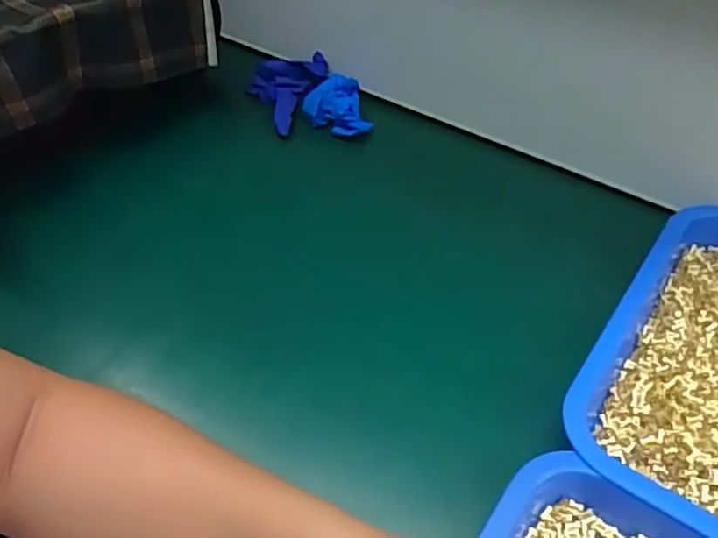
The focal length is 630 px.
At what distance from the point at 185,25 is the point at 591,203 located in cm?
43.1

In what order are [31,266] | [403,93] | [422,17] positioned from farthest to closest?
[403,93], [422,17], [31,266]

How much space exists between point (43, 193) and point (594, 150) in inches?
22.32

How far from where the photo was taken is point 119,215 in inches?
23.21

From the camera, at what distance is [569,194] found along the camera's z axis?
1.961 ft

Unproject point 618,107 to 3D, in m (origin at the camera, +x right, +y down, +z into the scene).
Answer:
(0.264, -0.165, 0.640)

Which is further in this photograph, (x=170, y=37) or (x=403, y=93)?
(x=403, y=93)

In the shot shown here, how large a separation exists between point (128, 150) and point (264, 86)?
0.186 meters

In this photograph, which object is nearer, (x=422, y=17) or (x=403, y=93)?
(x=422, y=17)

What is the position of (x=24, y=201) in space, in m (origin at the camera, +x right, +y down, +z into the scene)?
(-0.293, -0.060, 0.549)

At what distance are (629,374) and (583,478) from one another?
0.103 meters

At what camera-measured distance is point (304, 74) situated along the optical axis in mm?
715

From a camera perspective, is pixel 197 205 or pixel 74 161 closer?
pixel 74 161

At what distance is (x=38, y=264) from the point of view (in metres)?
0.556

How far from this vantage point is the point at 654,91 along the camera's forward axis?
613 millimetres

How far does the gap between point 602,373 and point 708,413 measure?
0.228 feet

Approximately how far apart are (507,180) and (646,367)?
0.245m

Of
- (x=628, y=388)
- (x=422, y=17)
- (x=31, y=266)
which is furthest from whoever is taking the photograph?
(x=422, y=17)

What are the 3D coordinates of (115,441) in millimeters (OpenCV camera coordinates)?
(-132, 93, 339)

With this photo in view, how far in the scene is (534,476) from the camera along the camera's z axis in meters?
0.388

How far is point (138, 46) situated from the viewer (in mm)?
592

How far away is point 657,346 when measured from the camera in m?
0.465

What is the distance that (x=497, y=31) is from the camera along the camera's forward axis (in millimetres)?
592
